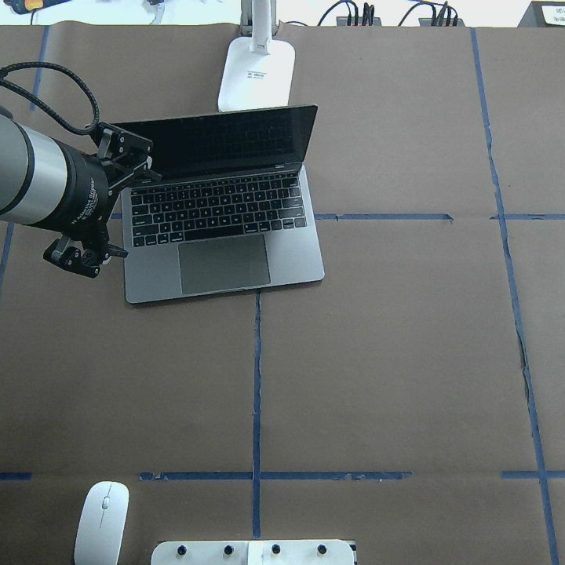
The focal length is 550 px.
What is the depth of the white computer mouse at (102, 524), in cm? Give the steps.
Physical size ≈ 5.8 cm
Endpoints: (80, 520), (125, 527)
Size in the image = √((125 - 80)² + (527 - 520)²) = 46 px
Distance from the camera = focal length × physical size / size in the image = 550 × 5.8 / 46 = 69.3 cm
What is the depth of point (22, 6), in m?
1.189
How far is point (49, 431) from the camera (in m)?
0.774
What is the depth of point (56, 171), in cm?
41.9
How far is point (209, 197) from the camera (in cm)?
89.7
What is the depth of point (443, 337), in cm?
82.7
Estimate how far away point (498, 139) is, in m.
0.955
